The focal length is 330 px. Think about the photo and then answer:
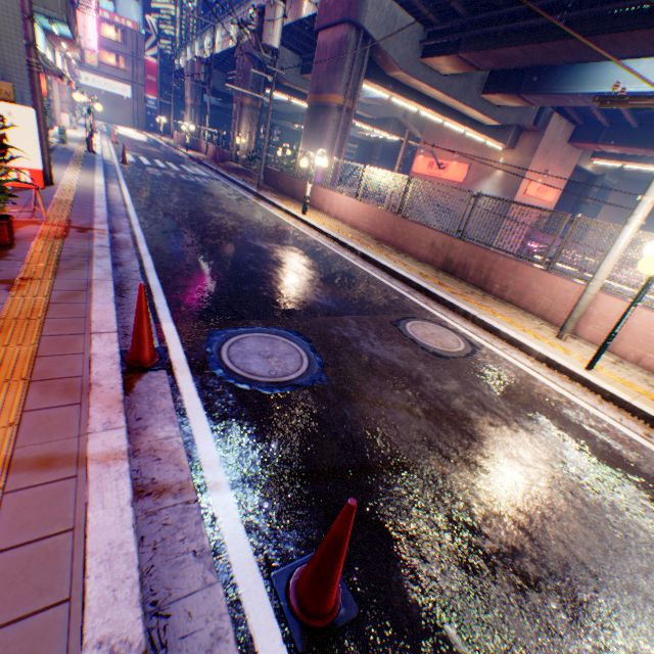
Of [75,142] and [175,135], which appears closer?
[75,142]

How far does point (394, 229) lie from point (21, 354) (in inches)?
407

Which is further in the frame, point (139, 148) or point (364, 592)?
point (139, 148)

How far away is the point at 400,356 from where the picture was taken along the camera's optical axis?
4820 millimetres

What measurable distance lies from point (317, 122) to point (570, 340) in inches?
663

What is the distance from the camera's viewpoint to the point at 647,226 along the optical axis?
37.9 m

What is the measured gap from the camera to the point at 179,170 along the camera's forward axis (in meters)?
18.5

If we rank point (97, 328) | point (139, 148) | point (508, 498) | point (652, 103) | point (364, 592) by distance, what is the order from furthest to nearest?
point (139, 148) > point (652, 103) > point (97, 328) > point (508, 498) > point (364, 592)

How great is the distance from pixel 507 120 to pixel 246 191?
1841 centimetres

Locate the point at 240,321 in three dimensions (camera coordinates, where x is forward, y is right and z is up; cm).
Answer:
(461, -122, 8)

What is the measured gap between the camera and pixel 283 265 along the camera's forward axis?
739cm

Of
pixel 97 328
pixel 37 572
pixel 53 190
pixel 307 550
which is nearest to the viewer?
pixel 37 572

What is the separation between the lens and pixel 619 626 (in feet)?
7.08

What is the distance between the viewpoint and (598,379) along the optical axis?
17.2ft

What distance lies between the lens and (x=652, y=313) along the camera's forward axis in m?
5.98

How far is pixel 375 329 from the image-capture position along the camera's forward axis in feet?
17.9

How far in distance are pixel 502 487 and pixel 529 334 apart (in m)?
4.41

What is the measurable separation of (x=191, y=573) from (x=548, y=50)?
61.4 ft

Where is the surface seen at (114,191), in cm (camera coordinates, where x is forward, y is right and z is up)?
(985, -639, 408)

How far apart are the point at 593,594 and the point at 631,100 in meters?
7.24

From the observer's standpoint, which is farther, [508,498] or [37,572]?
[508,498]

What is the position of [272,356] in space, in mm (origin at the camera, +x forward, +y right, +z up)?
(4023, -673, -358)

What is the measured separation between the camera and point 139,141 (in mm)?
30750
